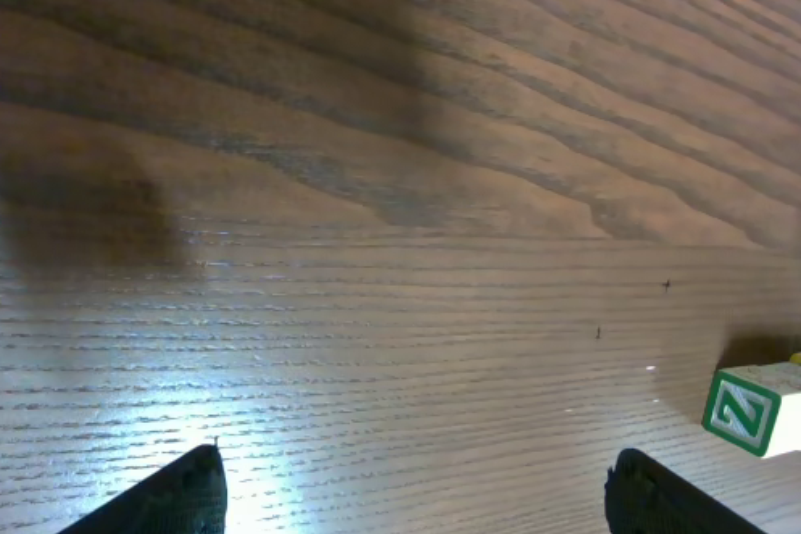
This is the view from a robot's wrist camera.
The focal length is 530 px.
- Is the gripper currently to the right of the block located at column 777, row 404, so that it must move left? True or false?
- False
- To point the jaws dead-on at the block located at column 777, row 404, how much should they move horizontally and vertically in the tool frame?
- 0.149 meters right / 0.064 meters down.
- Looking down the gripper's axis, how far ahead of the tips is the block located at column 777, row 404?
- 0.101 meters forward.
